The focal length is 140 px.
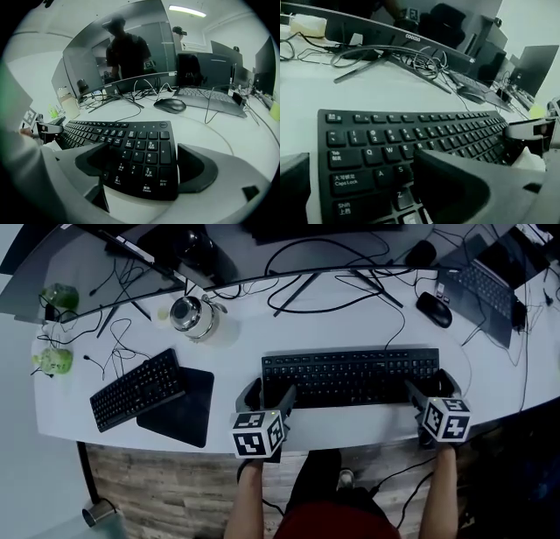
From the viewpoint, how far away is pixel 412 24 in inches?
10.81

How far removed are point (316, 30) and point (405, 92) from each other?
1.142 feet

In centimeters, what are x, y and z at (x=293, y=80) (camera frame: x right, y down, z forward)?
(-18.7, -4.2, 14.4)

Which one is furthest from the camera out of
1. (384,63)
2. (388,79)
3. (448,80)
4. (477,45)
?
(448,80)

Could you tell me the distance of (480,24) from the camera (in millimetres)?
409

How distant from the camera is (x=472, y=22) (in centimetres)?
38.2

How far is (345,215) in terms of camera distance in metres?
0.084

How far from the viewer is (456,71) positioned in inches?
28.05

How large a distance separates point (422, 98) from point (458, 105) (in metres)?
0.123

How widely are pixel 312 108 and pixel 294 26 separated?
14.47 inches

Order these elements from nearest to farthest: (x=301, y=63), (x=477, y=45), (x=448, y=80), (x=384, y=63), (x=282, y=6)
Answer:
1. (x=282, y=6)
2. (x=301, y=63)
3. (x=384, y=63)
4. (x=477, y=45)
5. (x=448, y=80)

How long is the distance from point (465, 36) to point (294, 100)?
1.515 ft

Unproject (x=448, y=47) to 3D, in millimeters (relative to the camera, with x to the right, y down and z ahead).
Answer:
(91, -178, 392)

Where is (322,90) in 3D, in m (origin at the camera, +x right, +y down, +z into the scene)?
(-0.143, -0.030, 0.170)

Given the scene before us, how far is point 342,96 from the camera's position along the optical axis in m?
0.185

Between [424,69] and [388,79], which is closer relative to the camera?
[388,79]

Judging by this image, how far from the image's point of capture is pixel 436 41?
347 mm

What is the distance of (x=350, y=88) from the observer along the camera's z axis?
0.690 ft

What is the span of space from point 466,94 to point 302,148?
452 millimetres

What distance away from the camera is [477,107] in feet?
1.480

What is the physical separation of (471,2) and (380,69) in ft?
1.050

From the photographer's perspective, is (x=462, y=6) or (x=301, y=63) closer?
(x=301, y=63)

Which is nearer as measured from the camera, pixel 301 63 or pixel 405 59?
pixel 301 63
